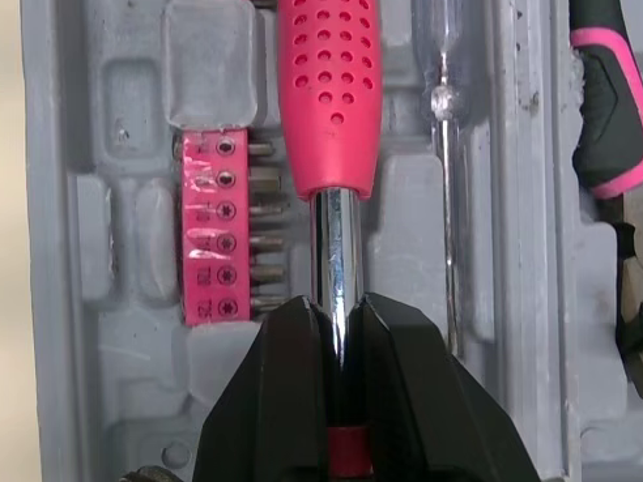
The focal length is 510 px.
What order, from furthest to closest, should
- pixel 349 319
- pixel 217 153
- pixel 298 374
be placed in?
pixel 217 153, pixel 349 319, pixel 298 374

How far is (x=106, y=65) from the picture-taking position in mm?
130

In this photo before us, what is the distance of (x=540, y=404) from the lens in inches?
4.96

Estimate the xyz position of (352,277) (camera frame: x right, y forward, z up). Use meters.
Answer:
(0.006, 0.099, -0.007)

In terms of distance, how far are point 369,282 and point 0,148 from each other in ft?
0.336

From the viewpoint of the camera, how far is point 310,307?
96mm

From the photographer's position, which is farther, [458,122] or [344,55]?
[458,122]

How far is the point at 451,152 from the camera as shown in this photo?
132 mm

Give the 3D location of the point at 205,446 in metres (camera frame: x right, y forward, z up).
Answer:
(-0.014, 0.062, -0.026)

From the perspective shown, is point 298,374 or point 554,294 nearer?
point 298,374

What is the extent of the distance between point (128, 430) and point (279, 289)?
0.170 ft

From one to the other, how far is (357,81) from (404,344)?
2.22 inches

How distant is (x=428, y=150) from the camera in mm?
130

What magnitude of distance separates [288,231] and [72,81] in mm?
62

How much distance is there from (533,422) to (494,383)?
0.042 ft

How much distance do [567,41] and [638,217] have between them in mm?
48

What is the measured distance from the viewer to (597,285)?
132 mm

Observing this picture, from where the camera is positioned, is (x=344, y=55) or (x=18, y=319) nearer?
(x=344, y=55)

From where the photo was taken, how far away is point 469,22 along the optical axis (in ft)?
0.434

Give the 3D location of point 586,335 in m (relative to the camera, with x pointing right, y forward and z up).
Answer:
(0.067, 0.131, -0.024)

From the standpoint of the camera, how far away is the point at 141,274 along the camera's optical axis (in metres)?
0.118

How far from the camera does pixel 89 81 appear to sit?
0.128m

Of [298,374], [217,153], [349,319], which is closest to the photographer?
[298,374]
